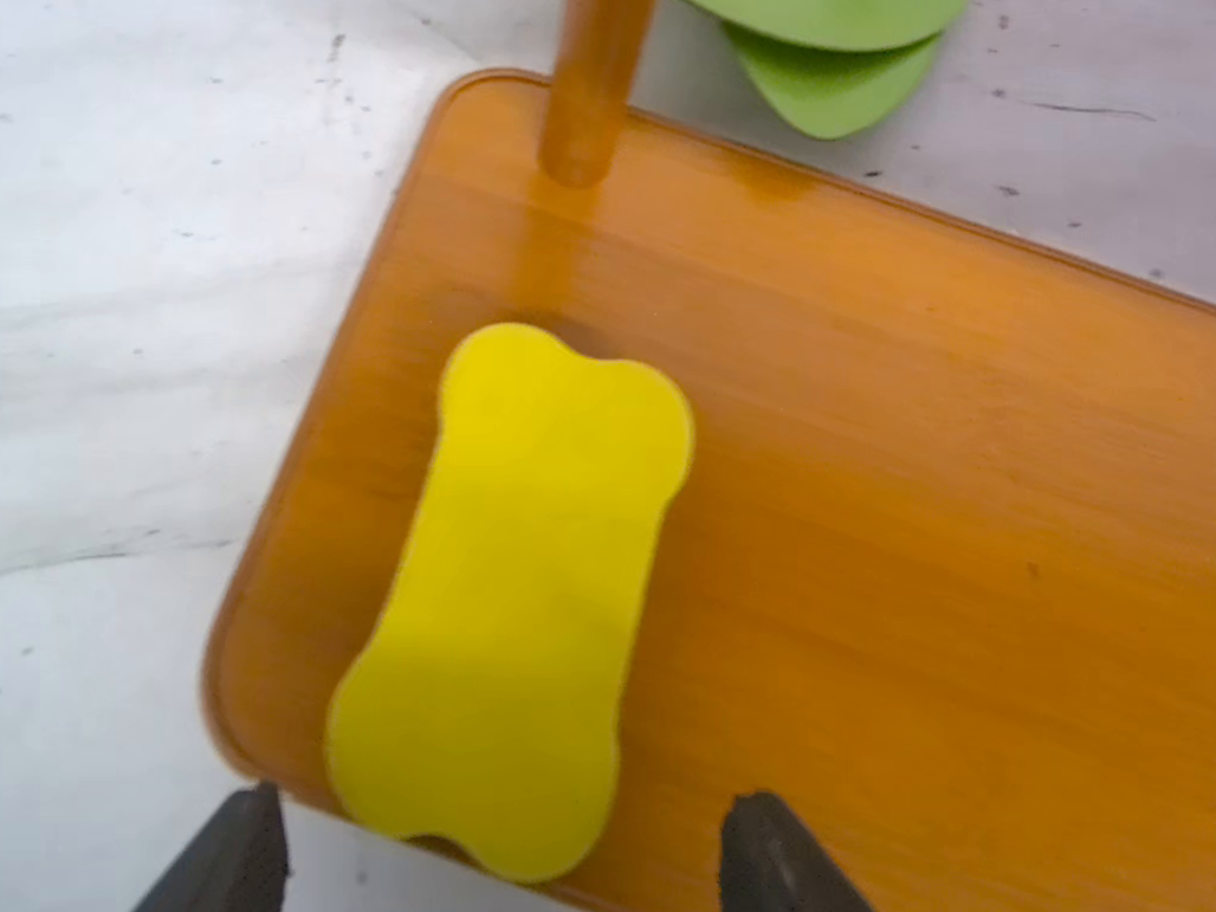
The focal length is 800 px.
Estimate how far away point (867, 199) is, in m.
0.168
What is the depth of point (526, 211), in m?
0.160
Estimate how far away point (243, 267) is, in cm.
16.0
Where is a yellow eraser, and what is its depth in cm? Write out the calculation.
Position in the image: (473, 713)
Opposite edges: (401, 562), (632, 641)
Span in pixels = sqrt((632 - 401)^2 + (641 - 562)^2) = 244 px
Real span ≈ 3.4 cm
Depth = focal length * real span / span in pixels = 800 * 3.4 / 244 = 11.1 cm
